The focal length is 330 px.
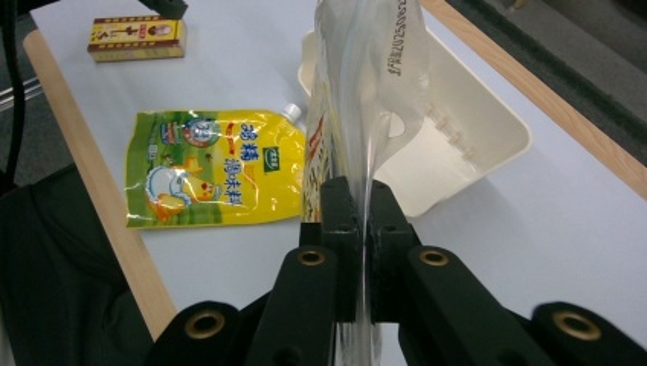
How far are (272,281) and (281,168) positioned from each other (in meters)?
0.125

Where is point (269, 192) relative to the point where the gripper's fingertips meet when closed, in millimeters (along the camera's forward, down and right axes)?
(257, 2, -68)

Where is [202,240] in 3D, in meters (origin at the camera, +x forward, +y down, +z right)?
(0.355, 0.061, -0.129)

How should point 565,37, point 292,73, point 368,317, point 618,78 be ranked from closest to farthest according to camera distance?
point 368,317 < point 292,73 < point 618,78 < point 565,37

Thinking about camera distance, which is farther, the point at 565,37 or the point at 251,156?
the point at 565,37

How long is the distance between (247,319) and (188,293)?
0.310 m

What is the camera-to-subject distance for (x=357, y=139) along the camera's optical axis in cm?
11.4

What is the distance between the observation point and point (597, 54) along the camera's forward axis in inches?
50.22

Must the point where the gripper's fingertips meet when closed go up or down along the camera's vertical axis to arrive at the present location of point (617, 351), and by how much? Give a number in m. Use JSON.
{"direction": "down", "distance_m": 0.017}

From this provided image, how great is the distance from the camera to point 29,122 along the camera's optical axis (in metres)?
1.173

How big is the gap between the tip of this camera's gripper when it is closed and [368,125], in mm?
29

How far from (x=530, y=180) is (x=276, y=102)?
1.062 feet

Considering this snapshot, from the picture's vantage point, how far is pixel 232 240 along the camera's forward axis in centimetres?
35.6

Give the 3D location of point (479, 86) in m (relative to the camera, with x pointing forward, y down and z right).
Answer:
(0.333, -0.099, 0.160)

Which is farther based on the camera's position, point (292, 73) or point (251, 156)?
point (292, 73)

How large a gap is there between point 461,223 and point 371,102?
292mm

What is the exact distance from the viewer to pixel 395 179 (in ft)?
1.259

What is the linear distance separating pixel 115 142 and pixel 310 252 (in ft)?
1.376

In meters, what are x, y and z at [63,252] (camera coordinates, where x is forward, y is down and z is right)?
(0.443, 0.093, -0.349)

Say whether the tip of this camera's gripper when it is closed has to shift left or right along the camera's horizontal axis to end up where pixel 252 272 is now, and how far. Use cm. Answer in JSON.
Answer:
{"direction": "left", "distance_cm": 8.1}

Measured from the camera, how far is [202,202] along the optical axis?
14.09 inches

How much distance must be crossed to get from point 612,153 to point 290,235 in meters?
0.427

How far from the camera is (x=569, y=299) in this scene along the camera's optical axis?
0.335m

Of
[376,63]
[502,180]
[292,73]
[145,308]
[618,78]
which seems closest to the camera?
[376,63]

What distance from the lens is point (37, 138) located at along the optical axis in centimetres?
114.9

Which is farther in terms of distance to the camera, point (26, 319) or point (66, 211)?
point (66, 211)

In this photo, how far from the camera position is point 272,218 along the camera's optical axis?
0.357 meters
